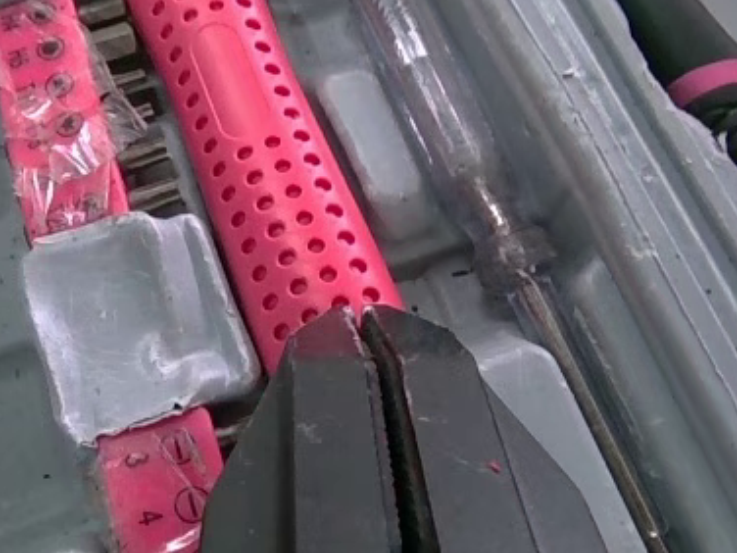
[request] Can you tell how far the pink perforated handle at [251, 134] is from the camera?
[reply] 4.4 inches
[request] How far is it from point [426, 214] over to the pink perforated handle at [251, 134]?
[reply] 1.1 inches
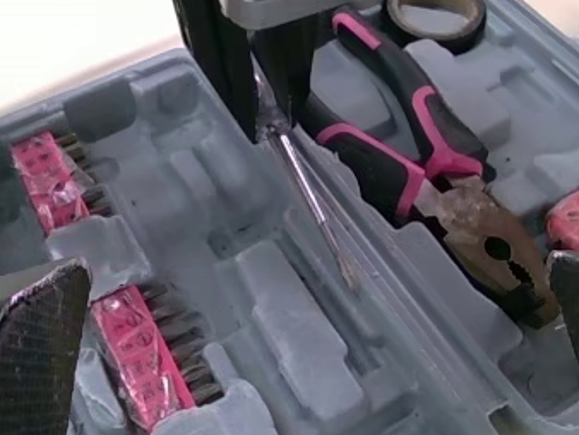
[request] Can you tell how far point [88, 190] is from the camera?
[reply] 9.3 inches
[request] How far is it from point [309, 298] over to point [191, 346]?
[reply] 1.6 inches
